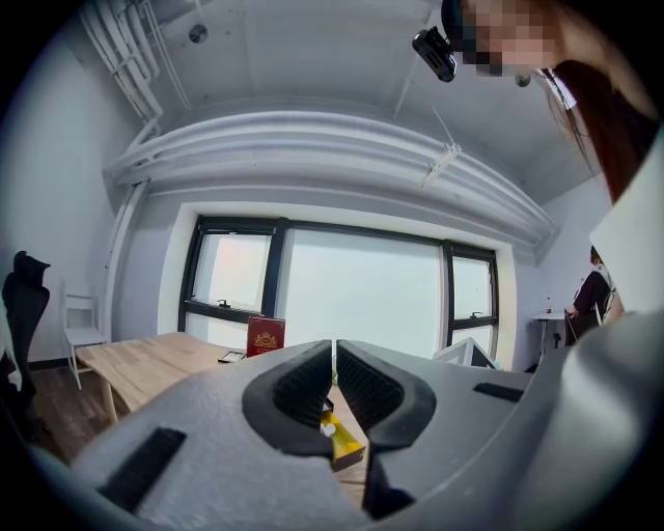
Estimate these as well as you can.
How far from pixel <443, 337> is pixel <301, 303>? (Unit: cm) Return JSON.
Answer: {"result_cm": 140}
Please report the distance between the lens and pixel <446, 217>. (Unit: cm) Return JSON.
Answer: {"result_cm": 119}
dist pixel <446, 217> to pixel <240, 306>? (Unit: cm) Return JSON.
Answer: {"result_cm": 201}
